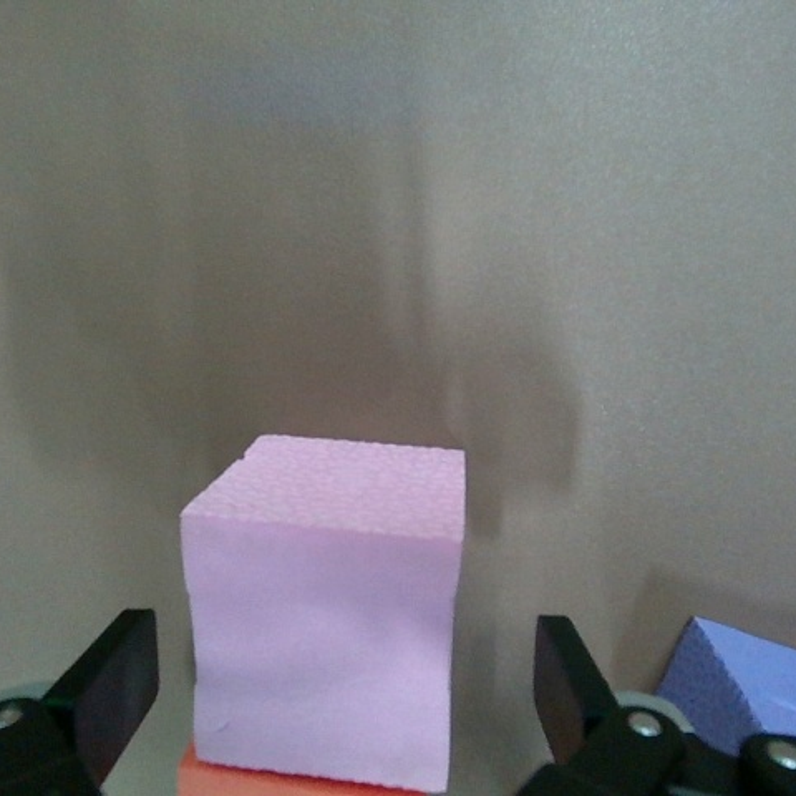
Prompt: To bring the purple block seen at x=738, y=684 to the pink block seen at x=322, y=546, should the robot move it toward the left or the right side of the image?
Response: left

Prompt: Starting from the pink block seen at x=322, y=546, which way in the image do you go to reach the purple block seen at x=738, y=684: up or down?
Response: down

